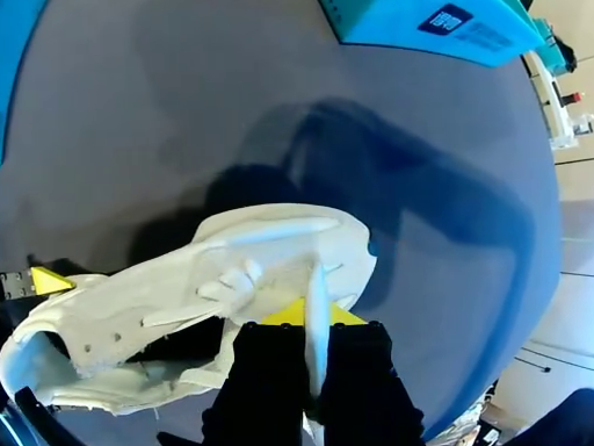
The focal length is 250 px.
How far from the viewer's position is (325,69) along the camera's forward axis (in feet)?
0.645

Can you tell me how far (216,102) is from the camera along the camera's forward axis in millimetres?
174

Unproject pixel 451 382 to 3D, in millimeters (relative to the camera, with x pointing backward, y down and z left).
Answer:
(-264, 257, -234)

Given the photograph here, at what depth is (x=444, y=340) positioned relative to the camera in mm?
248

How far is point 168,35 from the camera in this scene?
0.510 ft

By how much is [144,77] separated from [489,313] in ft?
1.723

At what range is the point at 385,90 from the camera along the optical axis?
214 mm

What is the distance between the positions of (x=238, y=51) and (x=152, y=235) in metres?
0.172

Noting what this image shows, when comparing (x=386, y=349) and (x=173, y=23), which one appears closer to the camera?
(x=386, y=349)

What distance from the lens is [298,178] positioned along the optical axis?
0.636ft

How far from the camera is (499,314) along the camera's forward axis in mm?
289

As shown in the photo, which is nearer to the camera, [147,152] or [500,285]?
[147,152]

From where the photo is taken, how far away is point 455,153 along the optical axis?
0.796ft

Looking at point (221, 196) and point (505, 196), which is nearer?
point (221, 196)

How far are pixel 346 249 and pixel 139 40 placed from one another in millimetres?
262

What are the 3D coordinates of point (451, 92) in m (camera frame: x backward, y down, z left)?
(-0.243, -0.173, -0.205)

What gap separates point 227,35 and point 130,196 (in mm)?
166

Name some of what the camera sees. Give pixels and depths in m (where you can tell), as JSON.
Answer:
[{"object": "shoe", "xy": [263, 249], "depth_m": 0.120}, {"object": "thin white tongue", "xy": [317, 285]}]
